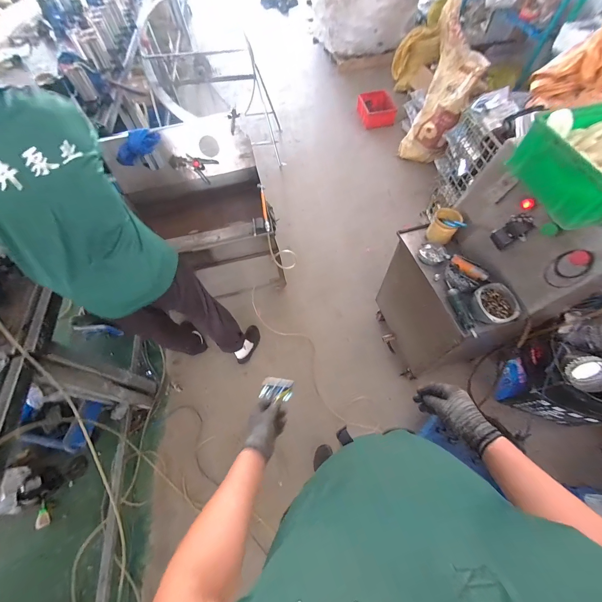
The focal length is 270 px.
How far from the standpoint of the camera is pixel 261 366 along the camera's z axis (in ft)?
5.213

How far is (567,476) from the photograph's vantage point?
54.22 inches

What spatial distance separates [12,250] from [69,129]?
35.4 cm

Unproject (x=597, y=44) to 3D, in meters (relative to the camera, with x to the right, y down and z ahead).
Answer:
(1.165, -1.008, 1.081)

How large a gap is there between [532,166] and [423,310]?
75.8cm

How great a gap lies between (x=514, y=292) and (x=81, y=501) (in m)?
2.153

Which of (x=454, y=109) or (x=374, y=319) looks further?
(x=454, y=109)

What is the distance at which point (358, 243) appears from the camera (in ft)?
6.855

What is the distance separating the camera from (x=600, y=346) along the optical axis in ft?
3.421

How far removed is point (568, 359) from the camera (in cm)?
107.3

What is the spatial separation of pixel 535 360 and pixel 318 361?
102.7 cm

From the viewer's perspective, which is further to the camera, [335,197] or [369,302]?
[335,197]

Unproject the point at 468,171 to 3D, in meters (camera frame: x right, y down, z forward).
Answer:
(0.896, -0.696, 1.473)

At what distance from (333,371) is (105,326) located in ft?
4.642

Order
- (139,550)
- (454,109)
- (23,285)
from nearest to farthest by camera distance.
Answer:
(23,285)
(139,550)
(454,109)

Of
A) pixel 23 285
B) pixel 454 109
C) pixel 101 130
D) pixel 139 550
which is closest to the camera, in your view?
pixel 23 285

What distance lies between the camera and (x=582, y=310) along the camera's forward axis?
1.146 meters

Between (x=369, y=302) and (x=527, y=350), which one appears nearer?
(x=527, y=350)

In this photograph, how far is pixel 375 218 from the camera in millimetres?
2216

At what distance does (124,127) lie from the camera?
6.065 ft

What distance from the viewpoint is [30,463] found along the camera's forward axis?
4.487 feet

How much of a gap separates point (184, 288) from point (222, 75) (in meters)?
2.077

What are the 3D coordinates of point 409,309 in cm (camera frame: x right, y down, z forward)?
(57.7, 4.7, 145.7)
